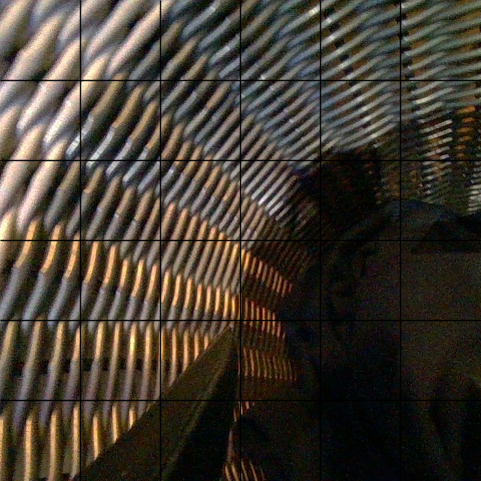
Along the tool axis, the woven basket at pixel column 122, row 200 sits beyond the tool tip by 64 mm.
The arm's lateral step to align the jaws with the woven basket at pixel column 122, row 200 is 73 mm to the left.
